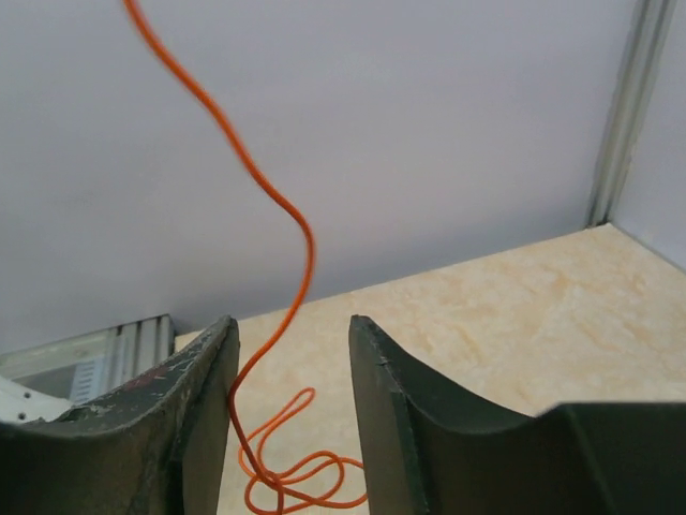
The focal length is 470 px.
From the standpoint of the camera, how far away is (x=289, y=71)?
54.9 cm

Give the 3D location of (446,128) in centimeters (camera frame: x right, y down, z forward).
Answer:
(14.1, -17.8, 65.3)

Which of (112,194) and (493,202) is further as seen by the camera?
(493,202)

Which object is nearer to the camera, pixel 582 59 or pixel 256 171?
pixel 256 171

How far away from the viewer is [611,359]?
56.0cm

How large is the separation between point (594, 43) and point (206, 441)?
0.742 metres

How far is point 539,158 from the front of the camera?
72.7cm

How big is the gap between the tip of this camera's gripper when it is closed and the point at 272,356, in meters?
0.479

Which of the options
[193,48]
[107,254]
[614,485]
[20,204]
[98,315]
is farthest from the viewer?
[98,315]

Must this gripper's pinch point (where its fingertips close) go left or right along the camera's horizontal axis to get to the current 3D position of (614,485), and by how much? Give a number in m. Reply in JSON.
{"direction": "right", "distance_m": 0.034}

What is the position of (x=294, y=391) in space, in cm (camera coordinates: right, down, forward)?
(-6.0, 16.2, 56.0)

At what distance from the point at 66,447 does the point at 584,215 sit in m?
0.897

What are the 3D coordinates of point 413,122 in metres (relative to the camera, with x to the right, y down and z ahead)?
(0.093, -0.181, 0.633)

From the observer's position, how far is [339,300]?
0.685 metres

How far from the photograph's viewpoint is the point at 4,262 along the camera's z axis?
22.46 inches

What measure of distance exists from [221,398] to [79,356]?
0.639 metres

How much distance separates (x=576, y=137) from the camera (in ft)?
2.379

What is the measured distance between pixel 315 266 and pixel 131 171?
0.298 metres

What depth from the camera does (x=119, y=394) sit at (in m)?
0.083

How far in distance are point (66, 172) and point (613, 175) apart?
79.1 cm

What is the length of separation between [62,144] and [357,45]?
1.204ft

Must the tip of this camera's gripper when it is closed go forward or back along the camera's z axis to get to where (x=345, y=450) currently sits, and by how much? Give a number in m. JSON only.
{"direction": "forward", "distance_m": 0.345}

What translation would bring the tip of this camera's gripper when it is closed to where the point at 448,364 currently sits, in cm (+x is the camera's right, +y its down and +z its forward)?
(14.2, 10.8, 42.5)

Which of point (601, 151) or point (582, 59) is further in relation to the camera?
point (601, 151)

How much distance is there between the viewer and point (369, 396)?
0.324 ft

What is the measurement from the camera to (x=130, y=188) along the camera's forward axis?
1.862 feet

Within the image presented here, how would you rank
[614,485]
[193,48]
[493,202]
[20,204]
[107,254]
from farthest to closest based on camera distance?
[493,202] → [107,254] → [20,204] → [193,48] → [614,485]
